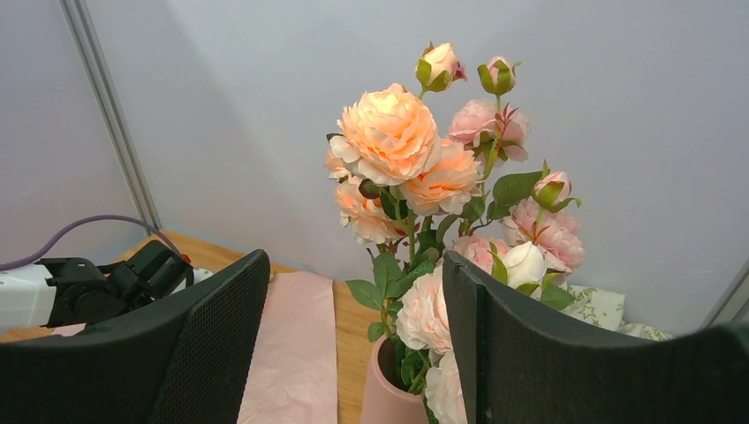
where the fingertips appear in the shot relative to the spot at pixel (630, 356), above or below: above
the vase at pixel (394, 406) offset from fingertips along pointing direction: 0.2 inches
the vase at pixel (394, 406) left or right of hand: right
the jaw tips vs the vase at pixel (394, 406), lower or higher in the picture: higher
